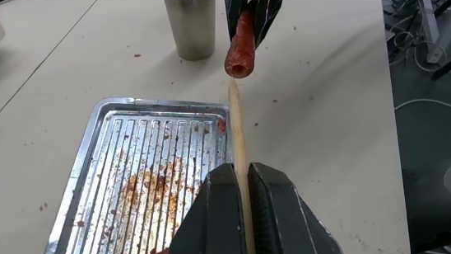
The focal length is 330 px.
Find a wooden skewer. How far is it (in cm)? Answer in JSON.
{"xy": [239, 140], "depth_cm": 12.1}
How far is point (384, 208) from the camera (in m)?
0.256
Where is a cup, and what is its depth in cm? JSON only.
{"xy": [188, 11], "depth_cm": 33.2}
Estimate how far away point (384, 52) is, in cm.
37.4
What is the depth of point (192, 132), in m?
0.311
